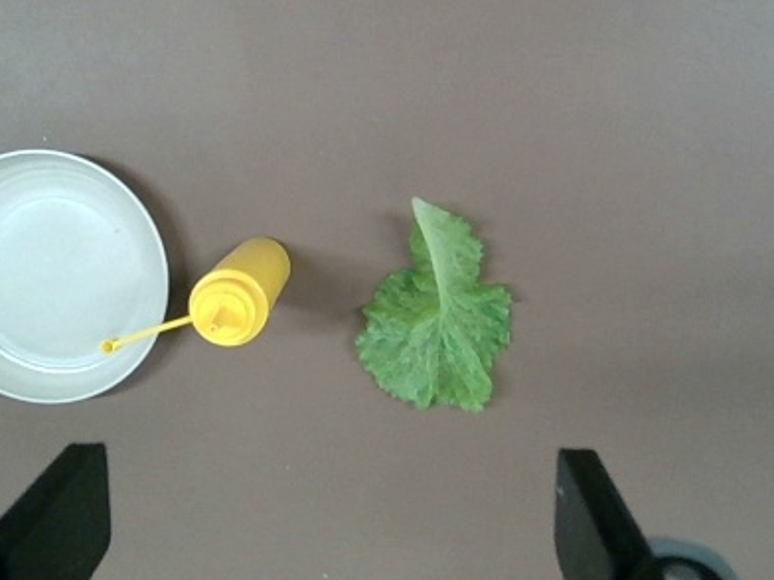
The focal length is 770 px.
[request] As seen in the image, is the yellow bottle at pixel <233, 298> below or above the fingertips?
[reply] Above.
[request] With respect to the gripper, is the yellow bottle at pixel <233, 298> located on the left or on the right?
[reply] Left.
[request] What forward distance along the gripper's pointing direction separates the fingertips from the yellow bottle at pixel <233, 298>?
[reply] 0.281 m.
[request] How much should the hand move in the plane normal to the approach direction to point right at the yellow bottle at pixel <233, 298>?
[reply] Left by 0.078 m; down by 0.037 m.
